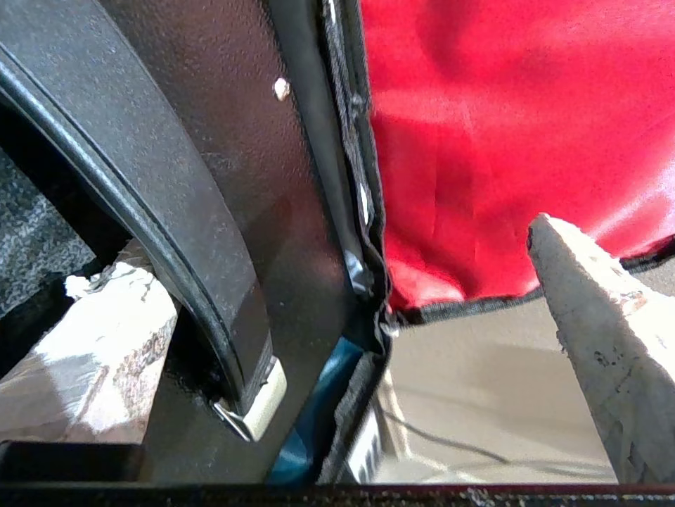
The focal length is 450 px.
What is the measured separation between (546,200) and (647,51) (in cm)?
7.2

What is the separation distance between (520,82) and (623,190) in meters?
0.076

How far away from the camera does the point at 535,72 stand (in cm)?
18.2

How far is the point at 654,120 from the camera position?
18.8cm

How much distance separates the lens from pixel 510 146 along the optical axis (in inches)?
8.13

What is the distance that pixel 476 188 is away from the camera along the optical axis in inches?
8.85

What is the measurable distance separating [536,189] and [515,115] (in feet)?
0.132

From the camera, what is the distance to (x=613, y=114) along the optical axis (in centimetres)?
19.0

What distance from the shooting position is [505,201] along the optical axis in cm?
22.6

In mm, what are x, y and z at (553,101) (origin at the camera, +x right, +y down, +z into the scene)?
(89, -63, 190)

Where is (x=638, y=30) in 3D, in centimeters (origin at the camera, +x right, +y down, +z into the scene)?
(10.8, -8.0, 16.6)

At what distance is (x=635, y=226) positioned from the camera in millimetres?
229

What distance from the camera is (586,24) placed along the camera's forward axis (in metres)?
0.167

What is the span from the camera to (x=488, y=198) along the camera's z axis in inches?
8.95

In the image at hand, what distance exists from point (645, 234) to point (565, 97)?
94 mm

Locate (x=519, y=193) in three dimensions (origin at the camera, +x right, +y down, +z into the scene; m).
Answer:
(0.088, -0.029, 0.222)
